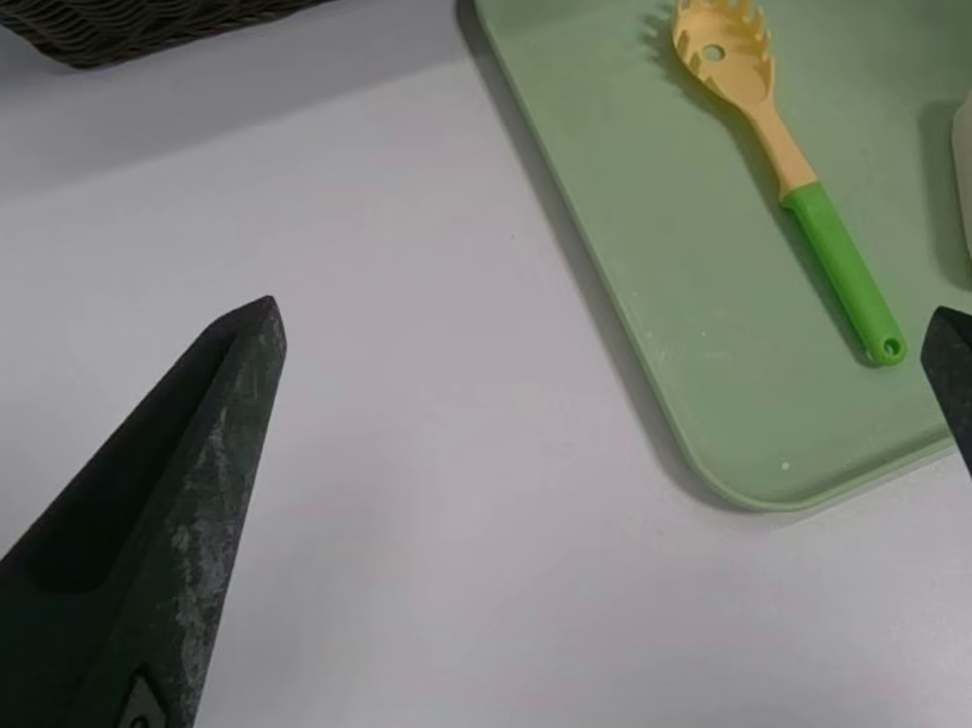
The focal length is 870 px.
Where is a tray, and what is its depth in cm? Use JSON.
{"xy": [907, 18], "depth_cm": 37.7}
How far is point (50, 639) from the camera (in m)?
0.07
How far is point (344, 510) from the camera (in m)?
0.30
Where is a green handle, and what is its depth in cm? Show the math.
Position in the image: (806, 201)
Opposite edges: (798, 187), (897, 363)
Apparent size = √((897 - 798)² + (363 - 187)²) = 202 px
Actual size ≈ 7.6 cm
Distance = focal length × actual size / apparent size = 870 × 7.6 / 202 = 32.7 cm
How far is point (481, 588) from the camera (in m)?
0.29
